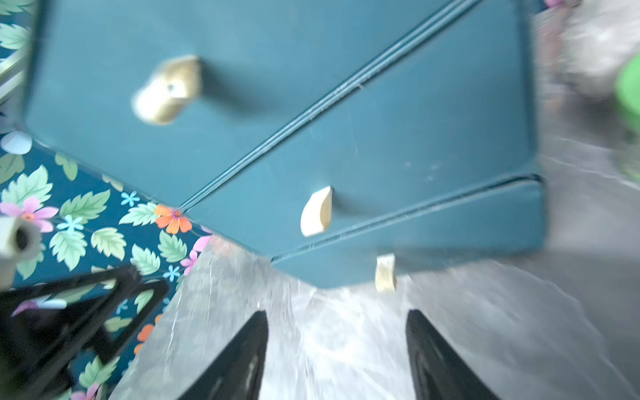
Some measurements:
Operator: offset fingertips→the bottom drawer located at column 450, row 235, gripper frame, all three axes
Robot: 2.9 inches to the right, 0.3 inches up, 1.9 inches forward
